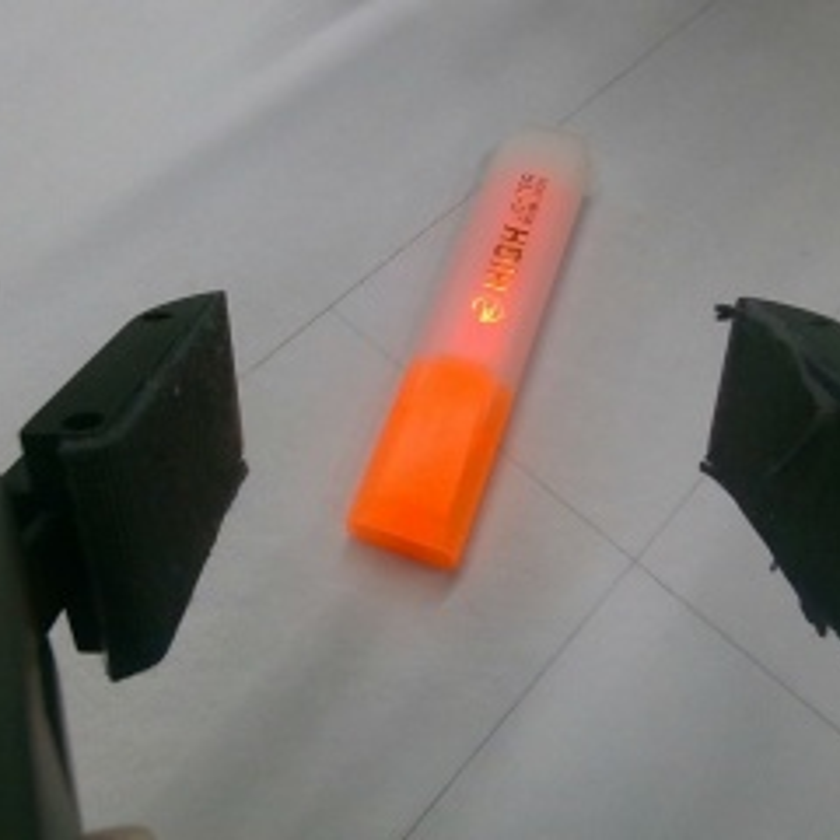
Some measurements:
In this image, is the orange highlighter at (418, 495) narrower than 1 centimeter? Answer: no
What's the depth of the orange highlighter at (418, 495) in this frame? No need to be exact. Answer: Approximately 6 inches.
